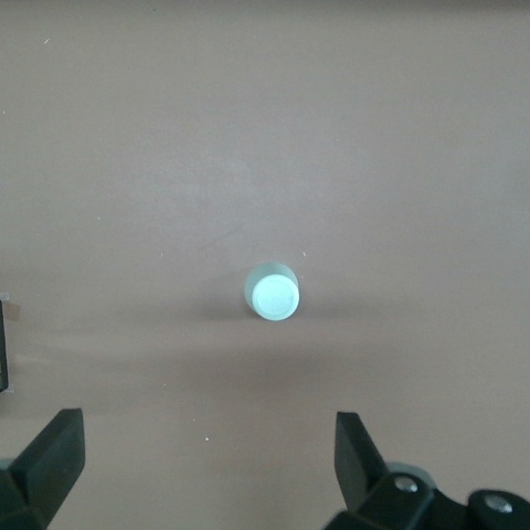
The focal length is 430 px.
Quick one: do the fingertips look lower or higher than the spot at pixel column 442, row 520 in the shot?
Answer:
higher
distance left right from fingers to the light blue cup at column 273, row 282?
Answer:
right: 5.0 cm
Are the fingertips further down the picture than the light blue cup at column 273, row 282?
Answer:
yes
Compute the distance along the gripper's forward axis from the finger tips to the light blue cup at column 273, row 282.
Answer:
34.4 cm
